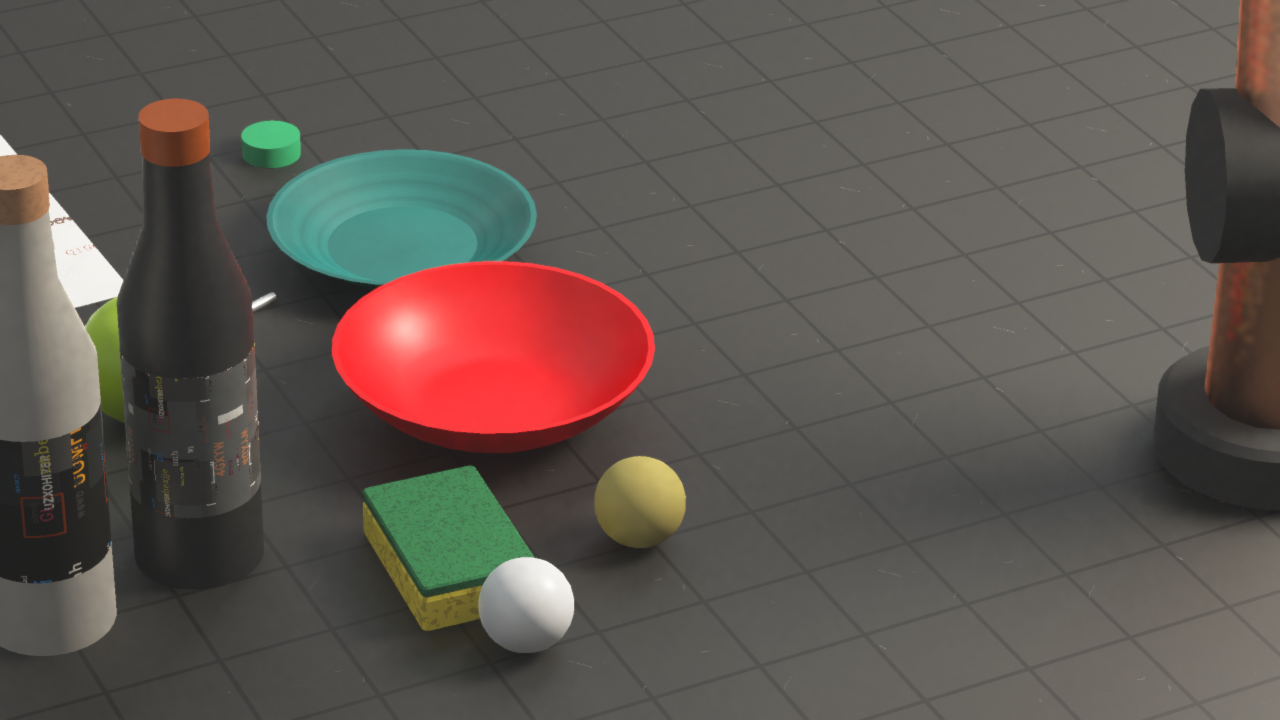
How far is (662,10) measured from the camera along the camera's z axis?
217.4 cm

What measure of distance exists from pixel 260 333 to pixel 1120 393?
1.431 feet

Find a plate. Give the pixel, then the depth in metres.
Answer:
[399, 215], 1.957 metres

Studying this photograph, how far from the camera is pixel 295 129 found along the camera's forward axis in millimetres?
2018

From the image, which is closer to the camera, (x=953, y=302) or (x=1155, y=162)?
(x=953, y=302)

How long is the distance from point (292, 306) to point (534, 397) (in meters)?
0.155

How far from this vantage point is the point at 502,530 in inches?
65.89

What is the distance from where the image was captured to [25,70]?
2097mm

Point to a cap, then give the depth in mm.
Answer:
[271,144], 2003 mm

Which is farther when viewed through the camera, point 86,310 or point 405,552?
point 86,310

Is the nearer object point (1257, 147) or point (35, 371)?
point (35, 371)

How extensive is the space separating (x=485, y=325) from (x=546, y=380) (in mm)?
50

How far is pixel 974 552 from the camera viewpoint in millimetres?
1709

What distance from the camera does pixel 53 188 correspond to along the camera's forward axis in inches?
78.08

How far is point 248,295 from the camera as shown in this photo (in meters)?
1.623

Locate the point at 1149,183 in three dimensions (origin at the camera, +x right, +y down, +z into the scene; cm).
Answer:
(28.0, -9.7, 200.7)

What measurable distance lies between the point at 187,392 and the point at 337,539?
13.0 centimetres

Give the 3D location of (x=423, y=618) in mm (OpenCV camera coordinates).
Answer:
(-97, 116, 1645)

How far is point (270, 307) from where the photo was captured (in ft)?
6.178
